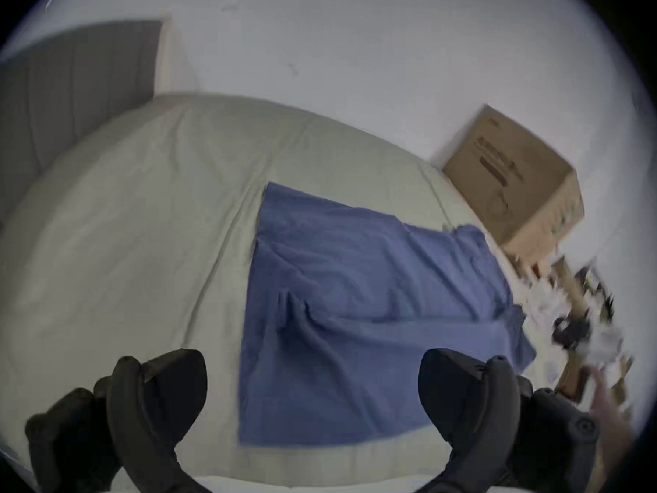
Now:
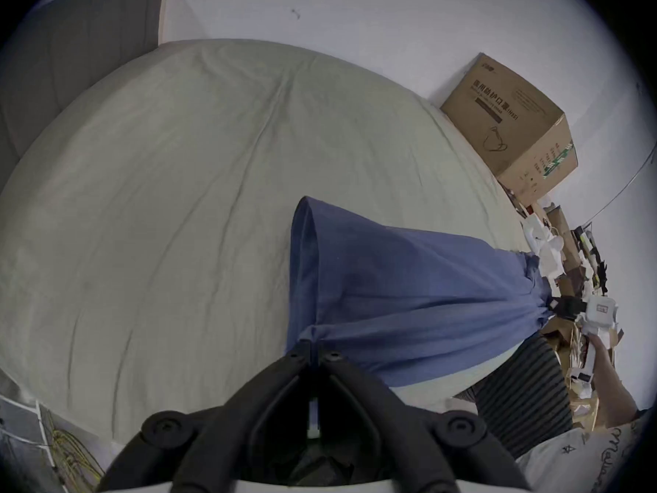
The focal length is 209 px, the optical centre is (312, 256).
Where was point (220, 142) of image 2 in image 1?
[167, 307]
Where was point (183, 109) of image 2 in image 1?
[137, 245]
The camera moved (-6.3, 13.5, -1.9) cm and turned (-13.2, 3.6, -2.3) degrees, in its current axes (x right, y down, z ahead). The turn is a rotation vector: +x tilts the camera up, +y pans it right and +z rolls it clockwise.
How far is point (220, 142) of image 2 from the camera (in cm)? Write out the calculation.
Match in image 1: (167, 307)
Lens distortion: too large to triangulate
Depth: about 20.0 cm
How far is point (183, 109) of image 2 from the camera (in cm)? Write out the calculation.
Match in image 1: (137, 245)
Lens distortion: too large to triangulate
Depth: about 21.1 cm
